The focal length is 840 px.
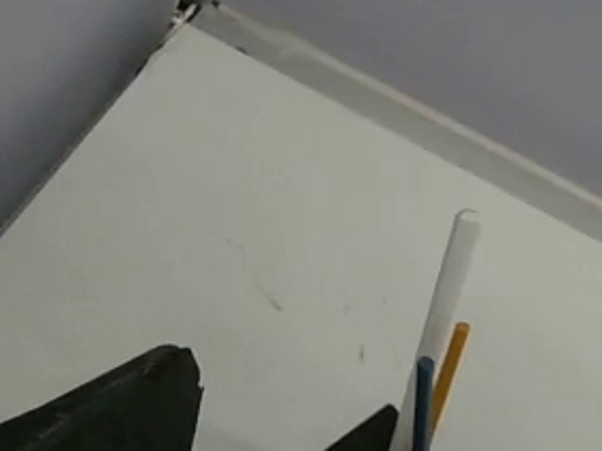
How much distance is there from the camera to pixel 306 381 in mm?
422

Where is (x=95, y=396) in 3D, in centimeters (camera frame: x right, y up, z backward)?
(-2.9, -2.4, -12.5)

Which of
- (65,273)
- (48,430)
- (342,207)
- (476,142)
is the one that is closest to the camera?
(48,430)

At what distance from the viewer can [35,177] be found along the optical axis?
490mm

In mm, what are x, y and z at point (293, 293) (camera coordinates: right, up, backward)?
(-3, -36, -446)

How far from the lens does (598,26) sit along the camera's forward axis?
0.42m

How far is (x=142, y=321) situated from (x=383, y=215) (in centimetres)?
14.2

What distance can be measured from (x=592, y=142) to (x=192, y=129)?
0.23 meters

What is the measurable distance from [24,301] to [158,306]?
0.06 m

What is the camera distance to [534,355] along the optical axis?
446 mm

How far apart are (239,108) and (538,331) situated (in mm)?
213

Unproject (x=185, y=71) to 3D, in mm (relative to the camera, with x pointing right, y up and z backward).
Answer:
(-64, 88, -510)

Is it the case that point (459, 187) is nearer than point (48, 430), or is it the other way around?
point (48, 430)

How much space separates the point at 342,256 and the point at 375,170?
62 millimetres

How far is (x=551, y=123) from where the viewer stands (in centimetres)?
49.5

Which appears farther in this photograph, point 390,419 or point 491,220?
point 491,220

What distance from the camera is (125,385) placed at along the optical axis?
0.13 m

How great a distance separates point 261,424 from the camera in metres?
0.41

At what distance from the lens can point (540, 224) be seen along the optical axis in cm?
49.0

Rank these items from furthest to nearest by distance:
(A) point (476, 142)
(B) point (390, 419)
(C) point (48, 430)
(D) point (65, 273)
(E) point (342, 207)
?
(A) point (476, 142) > (E) point (342, 207) > (D) point (65, 273) > (B) point (390, 419) > (C) point (48, 430)

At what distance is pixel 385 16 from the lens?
496 mm

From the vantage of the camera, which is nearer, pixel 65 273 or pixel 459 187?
pixel 65 273

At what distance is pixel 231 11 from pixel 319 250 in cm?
18.0
